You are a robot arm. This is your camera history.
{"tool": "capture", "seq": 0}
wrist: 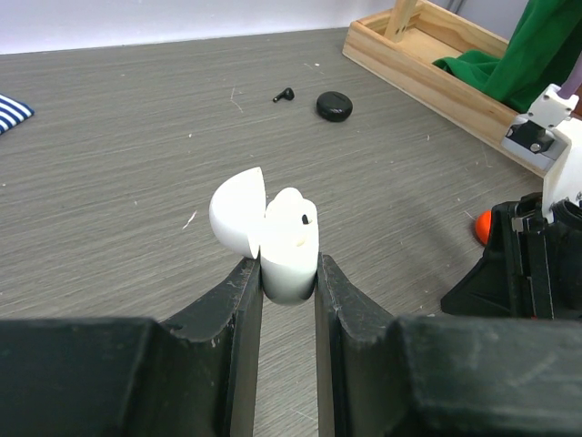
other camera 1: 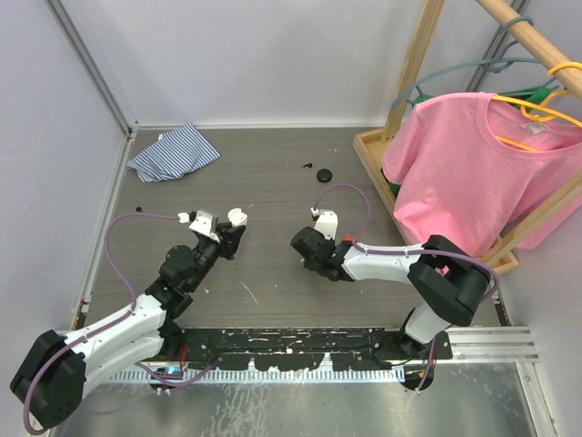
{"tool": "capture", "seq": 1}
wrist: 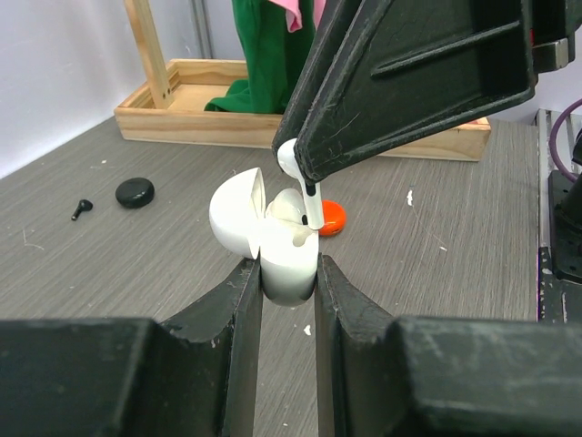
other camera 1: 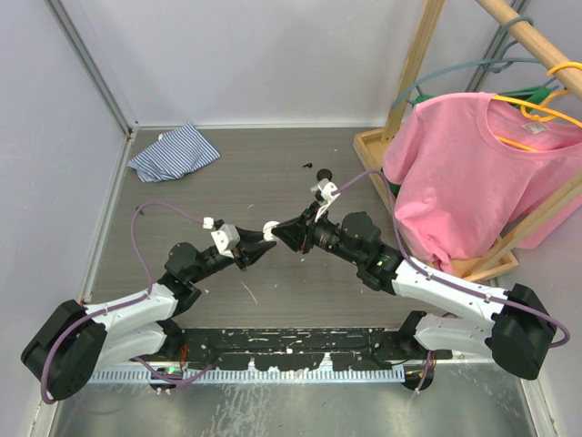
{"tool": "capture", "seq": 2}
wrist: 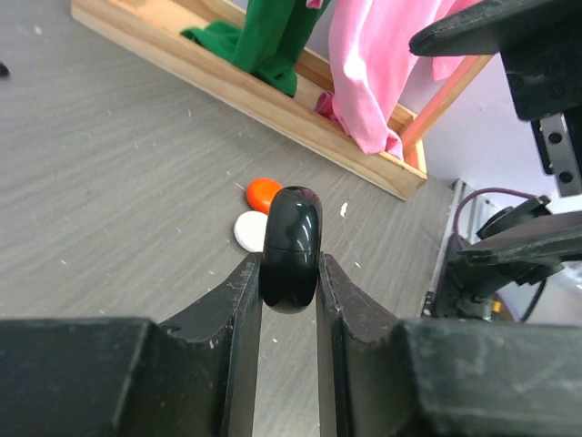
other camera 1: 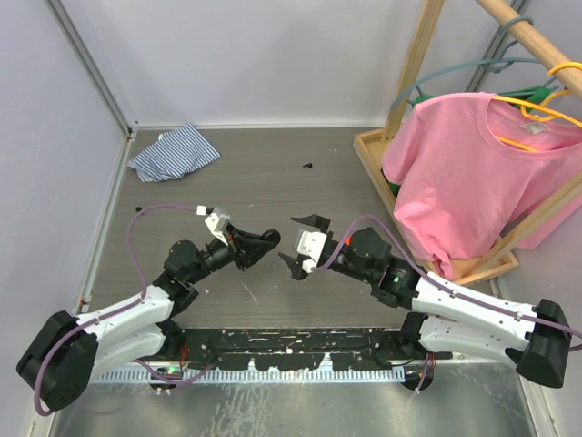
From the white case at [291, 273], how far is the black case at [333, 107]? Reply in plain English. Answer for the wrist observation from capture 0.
About 38.9 cm.
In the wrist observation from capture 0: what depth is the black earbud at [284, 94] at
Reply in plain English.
Estimated at 48.5 cm.
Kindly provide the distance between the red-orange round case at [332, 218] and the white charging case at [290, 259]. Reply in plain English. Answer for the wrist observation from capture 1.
It comes to 29.9 cm.
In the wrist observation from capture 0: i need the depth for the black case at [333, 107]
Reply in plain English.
About 46.5 cm from the camera.
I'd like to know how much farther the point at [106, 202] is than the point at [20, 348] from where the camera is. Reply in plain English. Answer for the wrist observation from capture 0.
30.4 cm, approximately.
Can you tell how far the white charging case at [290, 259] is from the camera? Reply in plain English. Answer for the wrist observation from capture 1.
It's roughly 11.7 cm from the lens.
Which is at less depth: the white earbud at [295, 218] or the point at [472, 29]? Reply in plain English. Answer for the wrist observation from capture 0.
That would be the white earbud at [295, 218].
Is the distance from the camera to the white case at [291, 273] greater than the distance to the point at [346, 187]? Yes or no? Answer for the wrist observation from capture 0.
no
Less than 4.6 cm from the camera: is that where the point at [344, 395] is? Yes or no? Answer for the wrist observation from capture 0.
no
